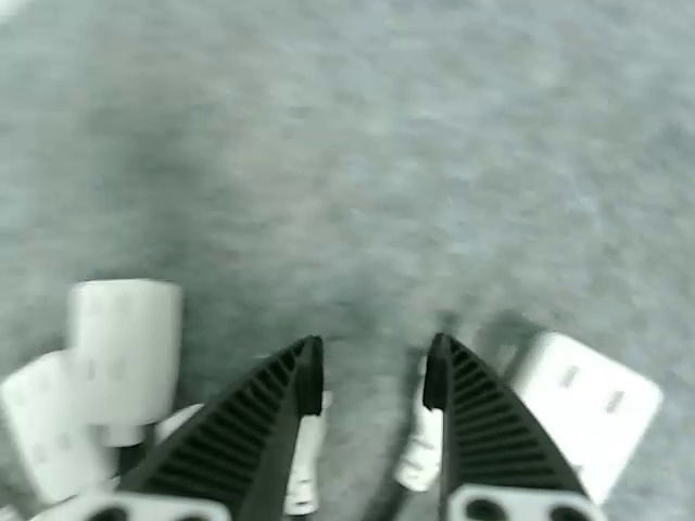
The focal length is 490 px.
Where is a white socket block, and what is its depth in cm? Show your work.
Location: (124, 320)
Edge pixels: (125, 280), (125, 445)
Span in pixels = 445 − 280 = 165 px
Physical span ≈ 5.6 cm
Depth = focal length × physical span / span in pixels = 490 × 5.6 / 165 = 16.6 cm
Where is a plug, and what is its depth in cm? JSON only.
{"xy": [592, 404], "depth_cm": 12.4}
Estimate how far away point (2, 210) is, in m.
0.207
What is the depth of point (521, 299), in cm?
15.0
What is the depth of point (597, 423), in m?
0.124
